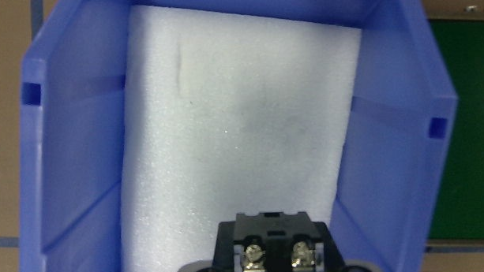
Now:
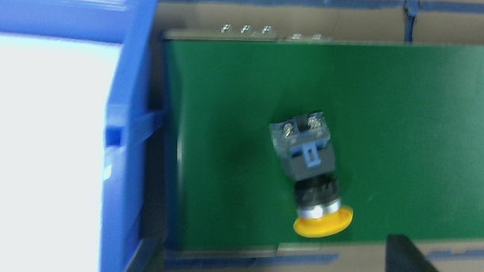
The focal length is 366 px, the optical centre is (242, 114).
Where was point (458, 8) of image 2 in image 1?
out of view
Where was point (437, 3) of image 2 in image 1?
out of view
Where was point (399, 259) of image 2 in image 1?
on the gripper
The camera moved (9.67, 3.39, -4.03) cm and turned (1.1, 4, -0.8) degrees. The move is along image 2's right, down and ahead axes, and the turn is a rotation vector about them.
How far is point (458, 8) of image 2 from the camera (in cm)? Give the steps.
Match in image 1: out of view, so can't triangulate
Depth by eye: about 36.7 cm
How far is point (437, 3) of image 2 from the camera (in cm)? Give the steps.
Match in image 1: out of view, so can't triangulate
Depth by eye: about 36.5 cm
